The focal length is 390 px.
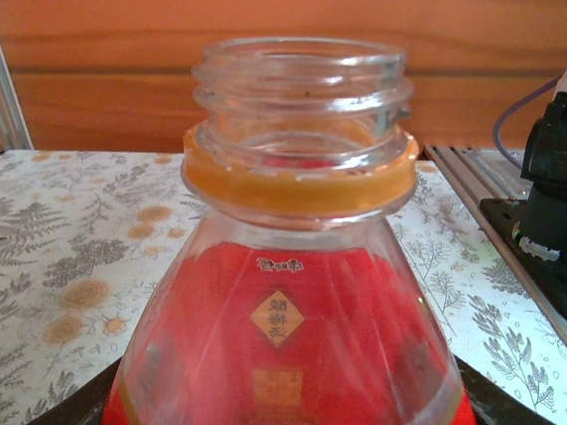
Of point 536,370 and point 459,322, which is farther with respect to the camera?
point 459,322

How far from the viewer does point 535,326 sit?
0.990 ft

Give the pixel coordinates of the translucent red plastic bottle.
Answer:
[289,377]

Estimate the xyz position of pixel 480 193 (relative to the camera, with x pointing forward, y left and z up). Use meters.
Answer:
(0.508, -0.257, 0.025)

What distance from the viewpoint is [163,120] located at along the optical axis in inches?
26.21

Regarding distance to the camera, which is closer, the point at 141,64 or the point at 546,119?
the point at 546,119

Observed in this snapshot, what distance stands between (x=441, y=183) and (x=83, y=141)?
0.608 m

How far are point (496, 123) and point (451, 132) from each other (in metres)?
0.073

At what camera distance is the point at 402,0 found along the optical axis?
0.559 meters

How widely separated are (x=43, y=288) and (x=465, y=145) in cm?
64.1

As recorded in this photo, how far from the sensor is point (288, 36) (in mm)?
589

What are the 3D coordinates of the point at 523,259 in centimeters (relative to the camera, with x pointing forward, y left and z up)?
(37.0, -23.1, -4.5)

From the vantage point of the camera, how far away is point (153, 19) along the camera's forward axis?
59.0 centimetres

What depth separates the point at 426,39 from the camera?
1.912 ft

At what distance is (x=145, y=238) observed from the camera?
0.409 meters

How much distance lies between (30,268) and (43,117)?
43.2 cm

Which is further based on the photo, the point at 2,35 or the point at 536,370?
the point at 2,35

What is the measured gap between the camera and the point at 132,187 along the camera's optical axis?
0.522 metres
